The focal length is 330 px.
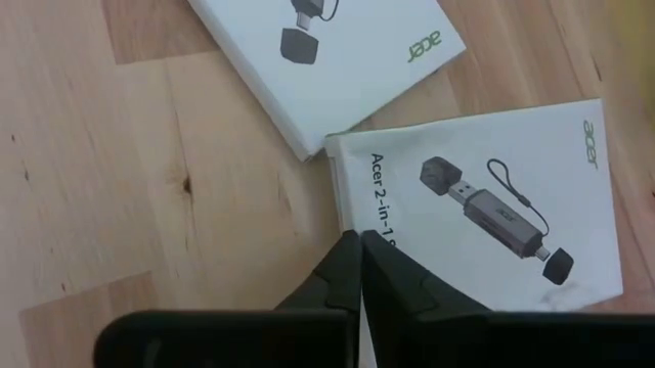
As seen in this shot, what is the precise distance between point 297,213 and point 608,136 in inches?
6.36

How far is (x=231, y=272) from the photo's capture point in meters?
0.115

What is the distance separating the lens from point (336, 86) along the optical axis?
0.373 ft

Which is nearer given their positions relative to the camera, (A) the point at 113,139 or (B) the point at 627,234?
(A) the point at 113,139

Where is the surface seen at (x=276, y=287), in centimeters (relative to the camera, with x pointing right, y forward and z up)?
(-1.8, 11.7, -3.6)

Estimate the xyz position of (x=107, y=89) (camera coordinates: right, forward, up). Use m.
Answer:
(-0.075, 0.113, 0.033)

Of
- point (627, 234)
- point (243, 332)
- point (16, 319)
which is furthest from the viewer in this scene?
point (627, 234)

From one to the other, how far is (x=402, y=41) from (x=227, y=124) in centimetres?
7.1

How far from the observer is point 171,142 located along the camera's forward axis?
115 millimetres

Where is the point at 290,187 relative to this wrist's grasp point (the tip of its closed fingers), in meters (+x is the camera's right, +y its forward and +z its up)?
(-0.025, 0.014, 0.018)

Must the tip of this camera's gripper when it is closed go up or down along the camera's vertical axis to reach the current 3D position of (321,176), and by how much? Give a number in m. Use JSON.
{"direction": "up", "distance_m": 0.022}

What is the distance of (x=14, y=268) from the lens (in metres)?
0.100

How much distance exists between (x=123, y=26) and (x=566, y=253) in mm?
190

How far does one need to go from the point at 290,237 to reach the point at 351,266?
47mm

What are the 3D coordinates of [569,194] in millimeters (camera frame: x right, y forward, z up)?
(98, 134, -3)

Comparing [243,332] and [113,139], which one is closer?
[243,332]

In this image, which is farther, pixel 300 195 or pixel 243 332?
pixel 300 195

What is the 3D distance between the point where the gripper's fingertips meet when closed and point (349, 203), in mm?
13

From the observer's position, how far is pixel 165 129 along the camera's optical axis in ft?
0.378

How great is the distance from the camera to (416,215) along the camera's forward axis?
0.114 meters

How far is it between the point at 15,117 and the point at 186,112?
0.051 m

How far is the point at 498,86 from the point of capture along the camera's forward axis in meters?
0.153

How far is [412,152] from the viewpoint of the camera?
0.379 ft

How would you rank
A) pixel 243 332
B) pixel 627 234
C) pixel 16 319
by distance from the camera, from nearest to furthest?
pixel 243 332
pixel 16 319
pixel 627 234

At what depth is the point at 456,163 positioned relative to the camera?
0.118 metres

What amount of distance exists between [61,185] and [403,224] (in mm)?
112

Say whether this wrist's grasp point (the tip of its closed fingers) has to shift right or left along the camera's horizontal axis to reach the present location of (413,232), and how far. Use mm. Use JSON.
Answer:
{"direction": "right", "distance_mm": 19}
